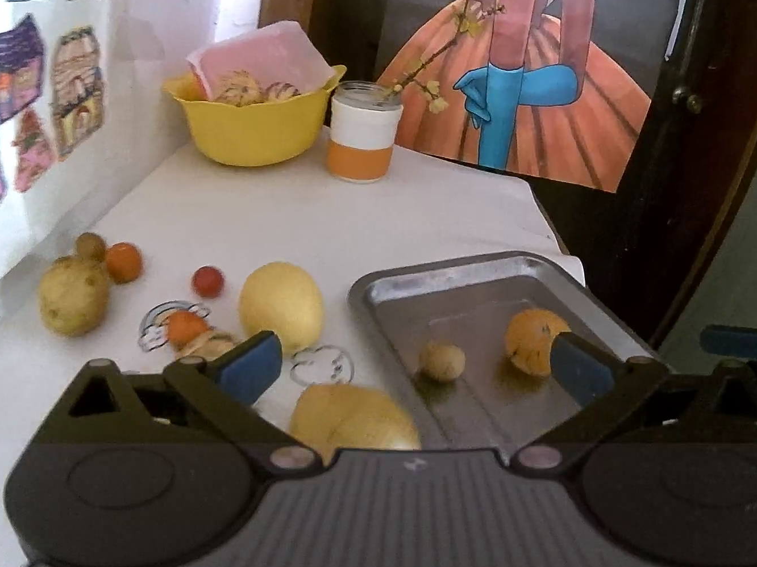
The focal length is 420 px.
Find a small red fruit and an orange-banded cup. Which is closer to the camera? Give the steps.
Small red fruit: pixel (208, 278), depth ≈ 28.0 cm
Orange-banded cup: pixel (366, 112), depth ≈ 44.9 cm
Compare the depths: 28.0 < 44.9
Closer: small red fruit
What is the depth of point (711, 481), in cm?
4.4
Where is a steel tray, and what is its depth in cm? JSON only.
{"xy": [464, 301], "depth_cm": 34.3}
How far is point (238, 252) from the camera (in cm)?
34.2
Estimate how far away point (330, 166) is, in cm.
49.7
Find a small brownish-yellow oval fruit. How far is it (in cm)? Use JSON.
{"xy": [531, 332], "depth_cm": 26.9}
